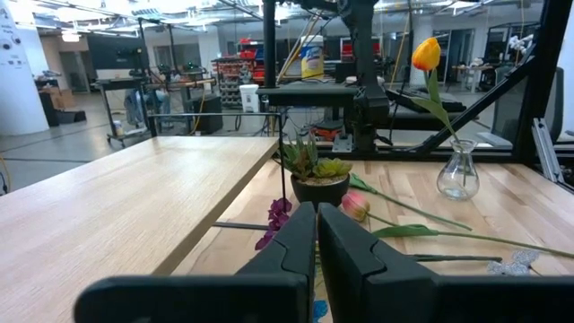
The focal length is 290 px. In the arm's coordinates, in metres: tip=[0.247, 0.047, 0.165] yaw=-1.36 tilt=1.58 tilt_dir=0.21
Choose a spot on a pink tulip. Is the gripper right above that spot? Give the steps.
Pink tulip: at (355, 203)
Where the gripper would land: (317, 306)
Gap right in the picture ≈ 0.086 m
Gap up in the picture ≈ 0.322 m
Picture right, in the arm's axes = (cos(yaw), sin(yaw)) = (cos(-1.36), sin(-1.36)) = (0.209, -0.978)
Picture up, in the arm's axes = (-sin(yaw), cos(yaw)) = (0.978, 0.209)
Move = gap right * picture right + gap up * picture up = 0.086 * (0.209, -0.978) + 0.322 * (0.978, 0.209) = (0.333, -0.017) m
Goal = tip + move = (0.247, 0.047) + (0.333, -0.017) = (0.580, 0.030) m
Length of the move = sqrt(0.333^2 + (-0.017)^2) = 0.333 m
Lined up (within 0.02 m)? 0.333 >= 0.02, so no
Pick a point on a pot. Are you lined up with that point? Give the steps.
Pot: at (327, 193)
Where the gripper would land: (317, 306)
Gap right in the picture ≈ 0.045 m
Gap up in the picture ≈ 0.350 m
Picture right, in the arm's axes = (cos(yaw), sin(yaw)) = (cos(-1.36), sin(-1.36)) = (0.209, -0.978)
Picture up, in the arm's axes = (-sin(yaw), cos(yaw)) = (0.978, 0.209)
Move = gap right * picture right + gap up * picture up = 0.045 * (0.209, -0.978) + 0.350 * (0.978, 0.209) = (0.352, 0.029) m
Goal = tip + move = (0.247, 0.047) + (0.352, 0.029) = (0.599, 0.076) m
Length of the move = sqrt(0.352^2 + 0.029^2) = 0.353 m
Lined up (within 0.02 m)? 0.353 >= 0.02, so no
